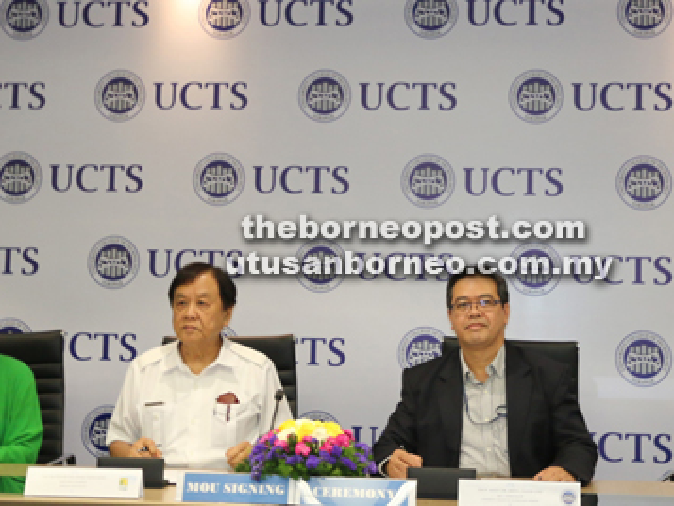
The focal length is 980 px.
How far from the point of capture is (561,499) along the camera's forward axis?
6.50ft

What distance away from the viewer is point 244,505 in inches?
81.7

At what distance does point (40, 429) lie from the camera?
3209mm

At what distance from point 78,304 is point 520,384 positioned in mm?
2340

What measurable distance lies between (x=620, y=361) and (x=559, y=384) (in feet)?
4.34

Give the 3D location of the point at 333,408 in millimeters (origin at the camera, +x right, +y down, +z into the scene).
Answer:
(-15, 678, 4283)

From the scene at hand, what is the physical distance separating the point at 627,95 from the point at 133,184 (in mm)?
2218

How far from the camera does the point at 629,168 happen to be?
13.5 ft

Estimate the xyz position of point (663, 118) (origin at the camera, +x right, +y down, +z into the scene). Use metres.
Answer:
(1.40, -0.58, 4.12)

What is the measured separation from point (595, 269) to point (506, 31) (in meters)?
1.11

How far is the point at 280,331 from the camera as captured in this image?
4.31 m

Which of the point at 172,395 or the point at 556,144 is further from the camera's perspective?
the point at 556,144

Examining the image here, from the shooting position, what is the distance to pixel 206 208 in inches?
174

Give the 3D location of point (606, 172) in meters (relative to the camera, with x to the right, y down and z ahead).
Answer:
(1.16, -0.35, 4.14)

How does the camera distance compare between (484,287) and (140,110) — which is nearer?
(484,287)

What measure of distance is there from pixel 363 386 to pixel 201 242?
958 millimetres

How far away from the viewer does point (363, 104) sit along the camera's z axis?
14.3ft

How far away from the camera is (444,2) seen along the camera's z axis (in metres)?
4.33

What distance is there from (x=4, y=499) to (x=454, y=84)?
110 inches

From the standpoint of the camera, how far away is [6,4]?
4.68 metres

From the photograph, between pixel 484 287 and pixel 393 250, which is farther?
pixel 393 250
